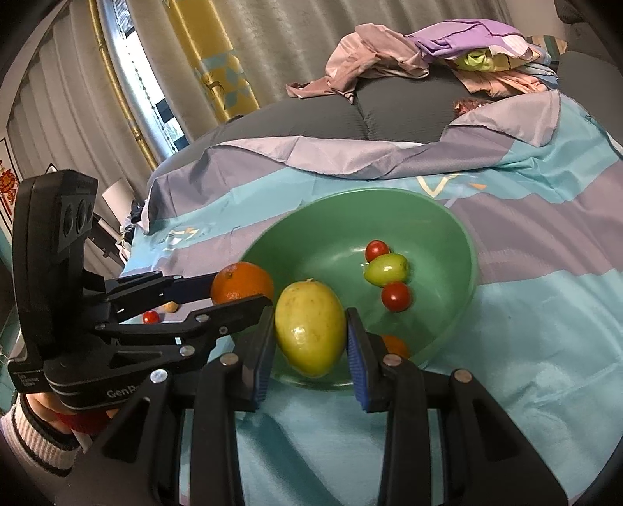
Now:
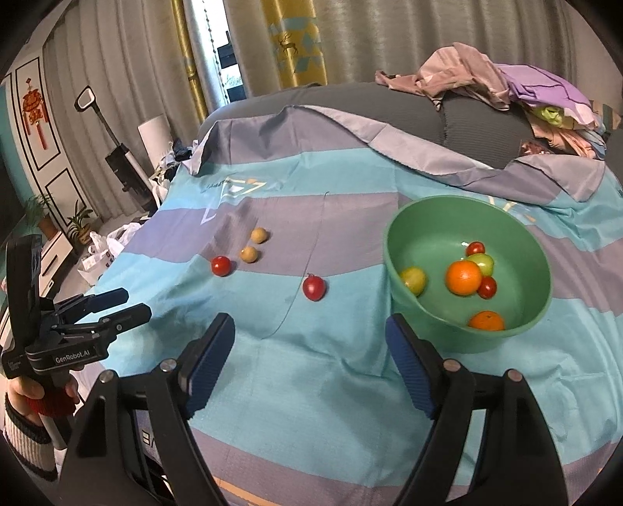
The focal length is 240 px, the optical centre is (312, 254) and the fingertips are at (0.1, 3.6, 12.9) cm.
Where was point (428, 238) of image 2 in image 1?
[327, 249]
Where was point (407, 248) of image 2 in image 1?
[297, 269]
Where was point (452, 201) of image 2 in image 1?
[343, 199]
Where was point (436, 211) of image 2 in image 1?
[325, 215]
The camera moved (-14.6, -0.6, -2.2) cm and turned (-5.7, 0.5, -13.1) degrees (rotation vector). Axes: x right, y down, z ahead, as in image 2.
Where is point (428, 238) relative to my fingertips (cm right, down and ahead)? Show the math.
Same point in image 1: (327, 249)
Lens distortion: too large to triangulate
Estimated depth ≈ 30.3 cm
Right of the camera ≈ 16.0 cm
Down from the camera ≈ -2.2 cm
Offset = (right, down, depth) − fingertips = (16.0, -2.2, 30.3) − (0.1, 3.6, 12.9) = (15.9, -5.8, 17.4) cm
Is that point where the fingertips would close? no
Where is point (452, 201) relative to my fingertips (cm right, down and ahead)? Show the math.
Same point in image 1: (343, 199)
Lens distortion: too large to triangulate
Estimated depth ≈ 27.6 cm
Right of the camera ≈ 18.7 cm
Down from the camera ≈ -7.1 cm
Offset = (right, down, depth) − fingertips = (18.7, -7.1, 27.6) − (0.1, 3.6, 12.9) = (18.6, -10.7, 14.7) cm
Is that point where the fingertips would close? no
